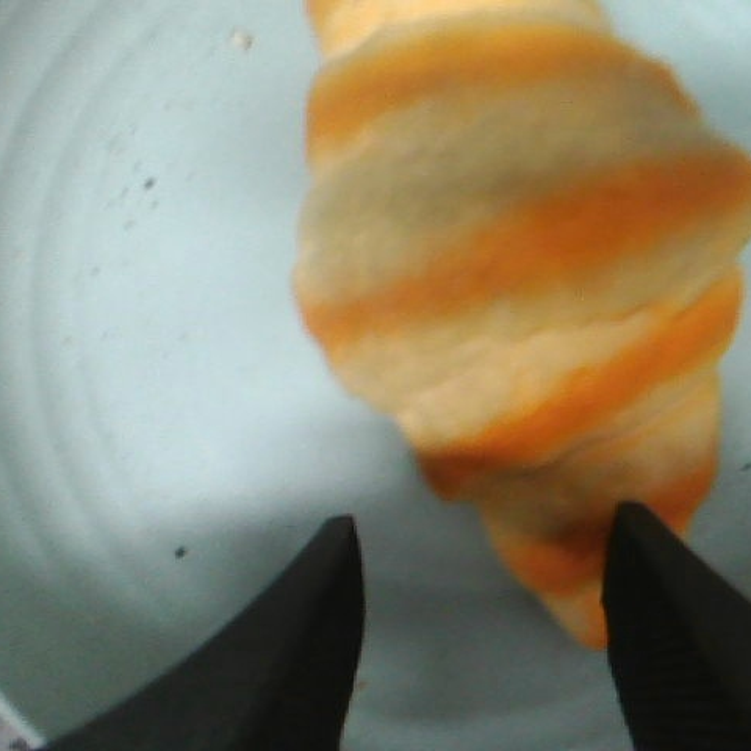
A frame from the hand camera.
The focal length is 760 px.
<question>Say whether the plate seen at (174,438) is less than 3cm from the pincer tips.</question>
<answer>No.</answer>
